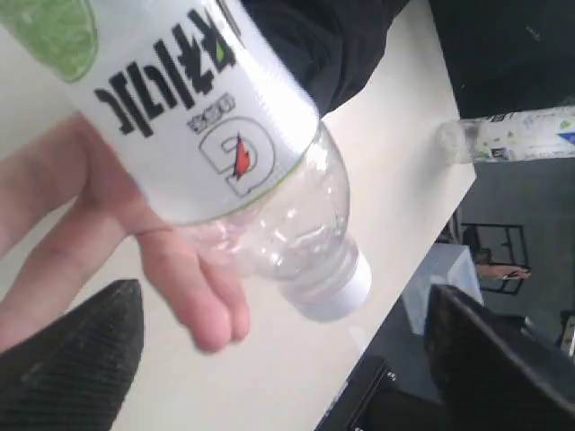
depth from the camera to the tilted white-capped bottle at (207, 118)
0.11m

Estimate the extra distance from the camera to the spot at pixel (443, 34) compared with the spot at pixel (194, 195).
0.50m

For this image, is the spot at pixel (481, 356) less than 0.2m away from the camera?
yes

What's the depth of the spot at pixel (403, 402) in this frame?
0.46m

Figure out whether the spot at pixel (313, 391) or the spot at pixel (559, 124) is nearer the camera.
the spot at pixel (313, 391)

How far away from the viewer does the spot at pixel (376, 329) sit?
0.49m

